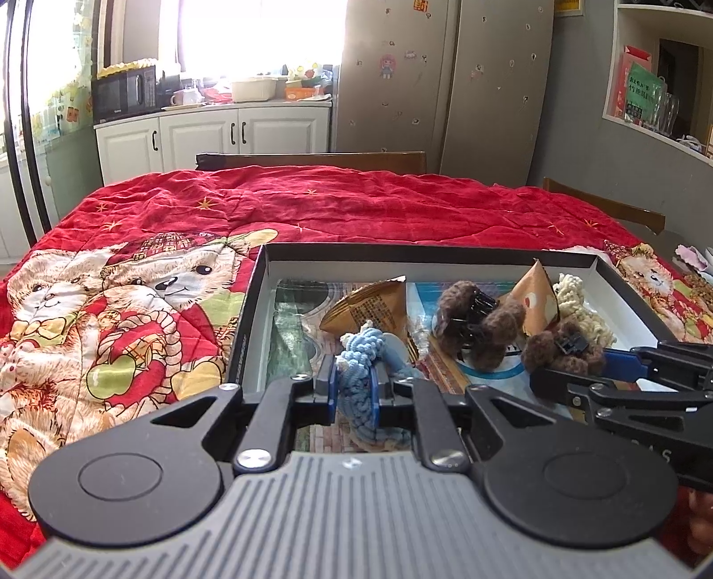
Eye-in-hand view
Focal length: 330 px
Question: what is distance of the spot at (x=587, y=126) to the camera
Answer: Approximately 99.2 cm.

Question: Compute the depth of the spot at (x=215, y=312) in camera coordinates.
Answer: Approximately 22.2 cm.

Question: camera to the spot at (x=582, y=145) distance pls
Answer: Approximately 104.3 cm.

Question: Which of these two is further from the camera: the spot at (x=457, y=409), the spot at (x=303, y=73)?
Answer: The spot at (x=303, y=73).

